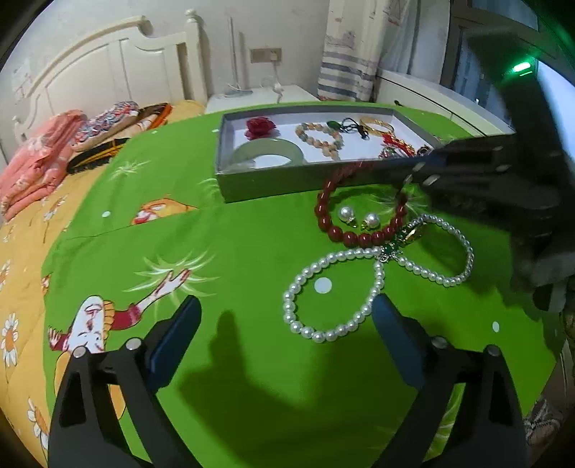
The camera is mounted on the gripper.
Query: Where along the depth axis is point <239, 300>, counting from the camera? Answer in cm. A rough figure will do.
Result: ~14 centimeters.
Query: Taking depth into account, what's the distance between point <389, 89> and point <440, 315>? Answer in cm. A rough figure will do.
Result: ~86 centimeters.
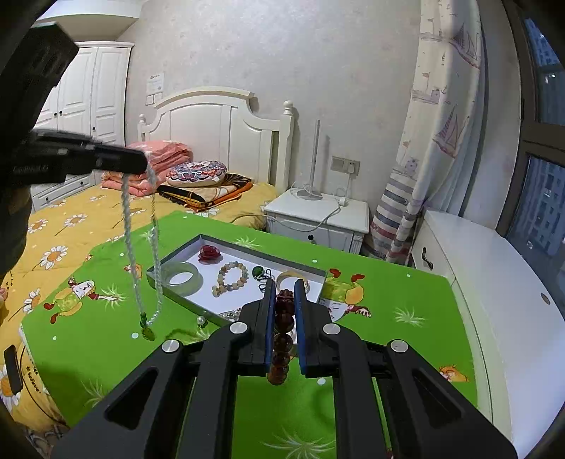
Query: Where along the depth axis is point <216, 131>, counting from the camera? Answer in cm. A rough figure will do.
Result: ~138 centimeters.
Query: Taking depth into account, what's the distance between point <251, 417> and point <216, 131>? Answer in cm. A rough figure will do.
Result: ~159 centimeters.
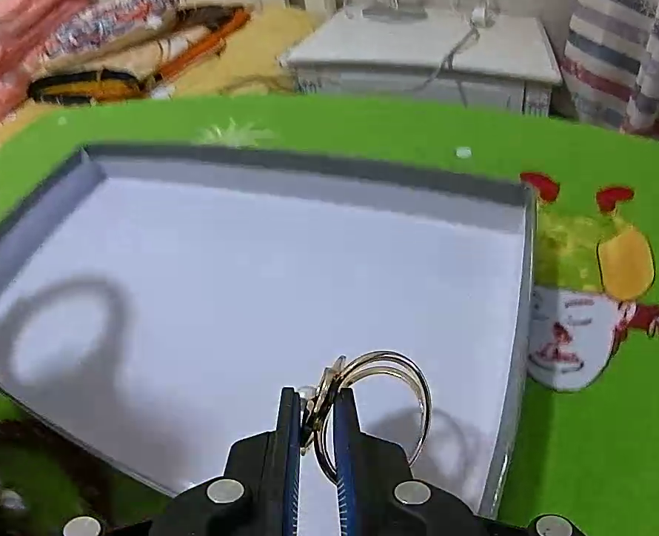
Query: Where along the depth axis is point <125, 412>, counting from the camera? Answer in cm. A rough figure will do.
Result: ~17 centimeters.
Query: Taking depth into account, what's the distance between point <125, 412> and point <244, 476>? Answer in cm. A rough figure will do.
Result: ~12 centimeters.
